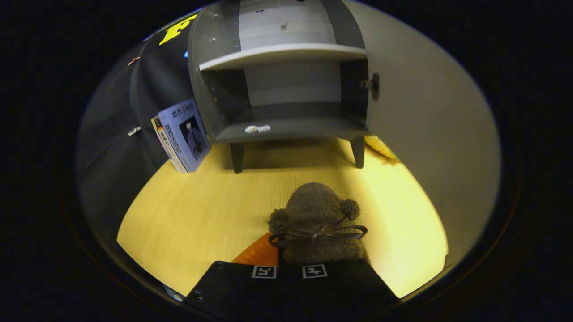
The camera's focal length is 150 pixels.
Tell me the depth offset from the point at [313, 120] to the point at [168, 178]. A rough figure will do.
8 cm

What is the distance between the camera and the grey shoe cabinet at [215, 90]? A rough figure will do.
26 cm

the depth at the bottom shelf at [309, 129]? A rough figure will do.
28 cm

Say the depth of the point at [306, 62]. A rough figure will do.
34 cm

